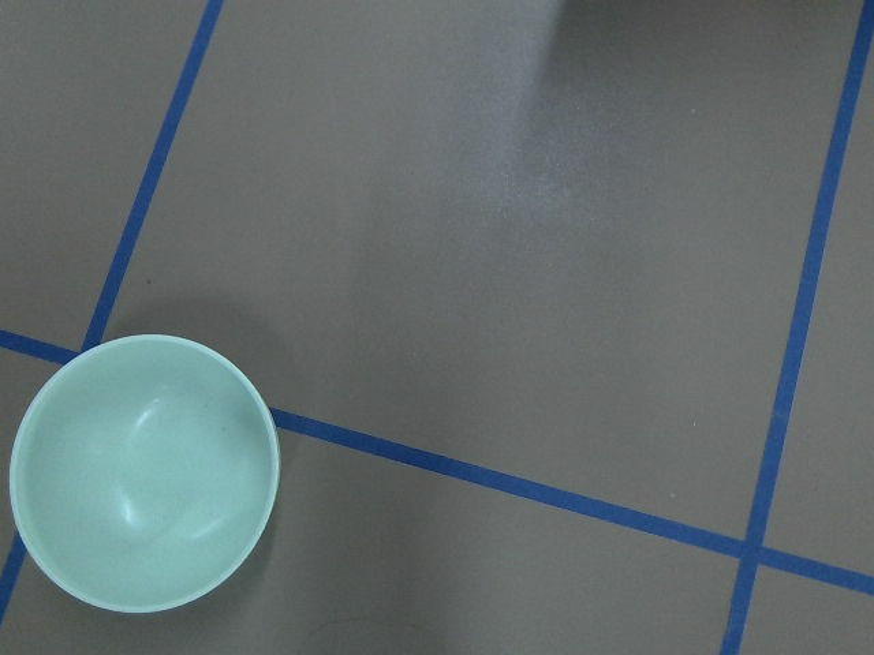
### Compute the depth of the green bowl at pixel (x=144, y=471) in camera coordinates. [centimetres] No need to be exact.
35

### What's the actual width across the green bowl at pixel (x=144, y=471)? [centimetres] No need to be exact.
13

